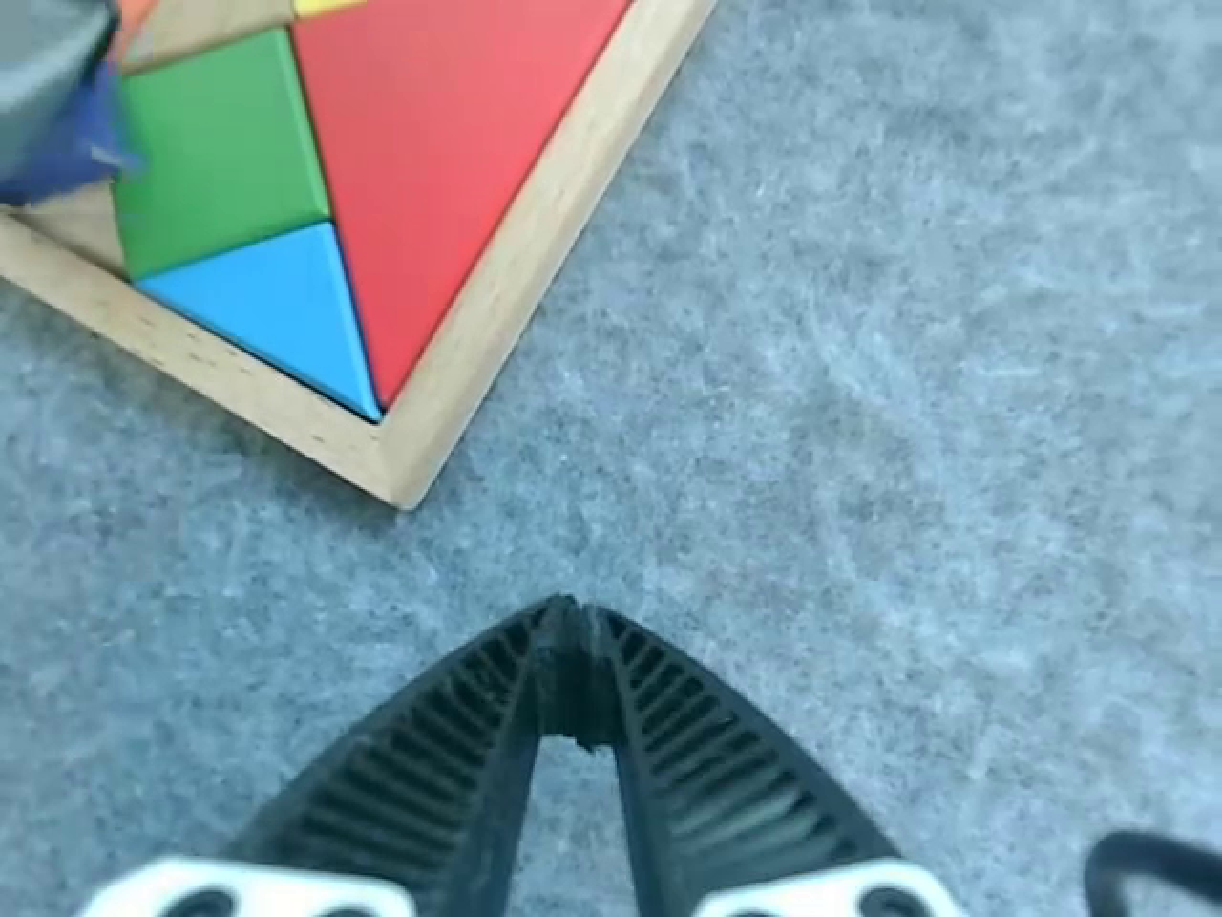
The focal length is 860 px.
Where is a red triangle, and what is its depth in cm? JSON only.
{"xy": [440, 96], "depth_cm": 14.0}
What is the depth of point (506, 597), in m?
0.14
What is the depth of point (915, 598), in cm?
13.3
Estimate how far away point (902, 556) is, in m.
0.13
